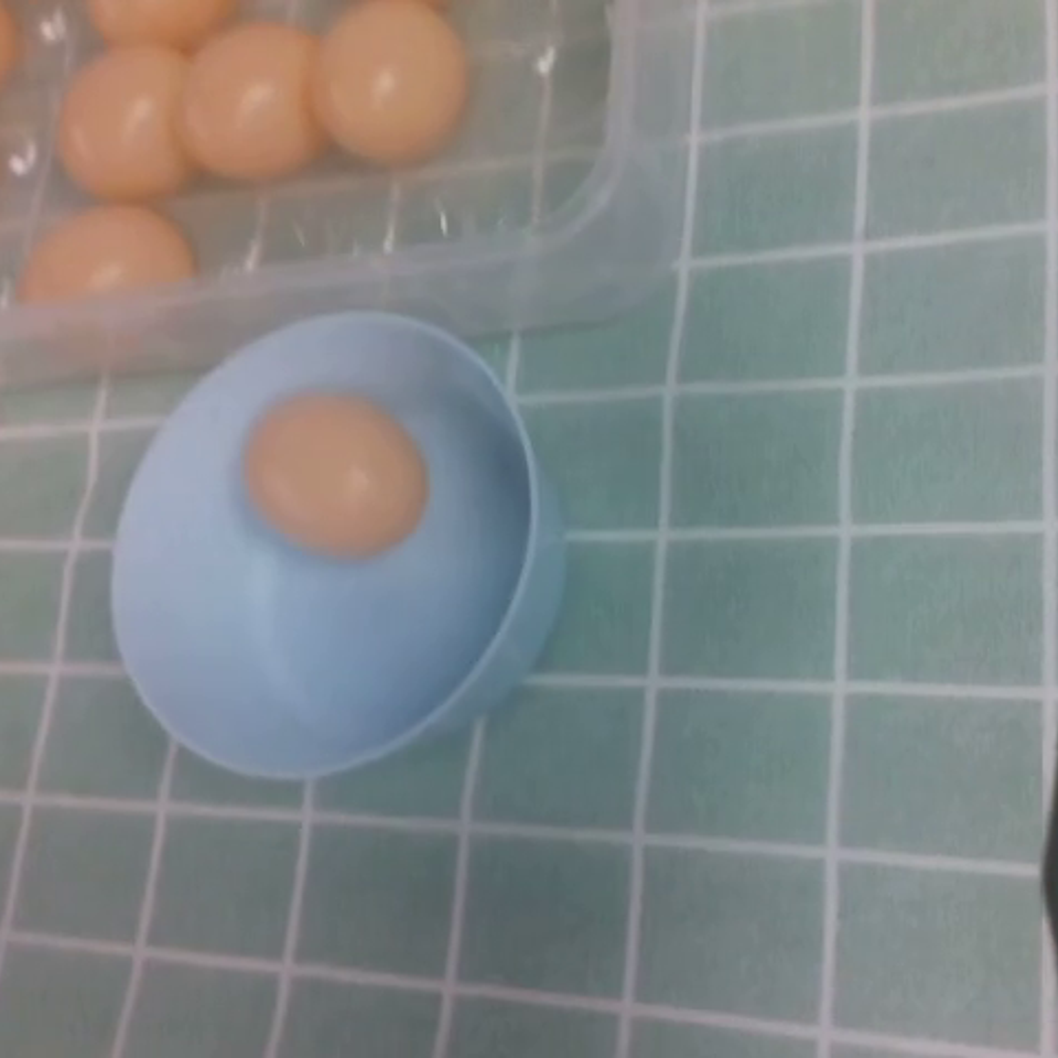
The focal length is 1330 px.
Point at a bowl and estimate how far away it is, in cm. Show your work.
Location: (289, 662)
Endpoints: (114, 627), (535, 462)
Size in the image = √((535 - 114)² + (627 - 462)²) = 452 px
Real size ≈ 11.6 cm
Depth = focal length × real size / size in the image = 1330 × 11.6 / 452 = 34.1 cm
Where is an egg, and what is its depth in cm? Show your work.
Location: (393, 67)
Endpoints: (314, 81), (466, 81)
Size in the image = 466 - 314 = 152 px
Real size ≈ 4.2 cm
Depth = focal length × real size / size in the image = 1330 × 4.2 / 152 = 36.8 cm
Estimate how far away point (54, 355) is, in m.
0.402
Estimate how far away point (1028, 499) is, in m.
0.315
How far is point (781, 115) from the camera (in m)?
0.368
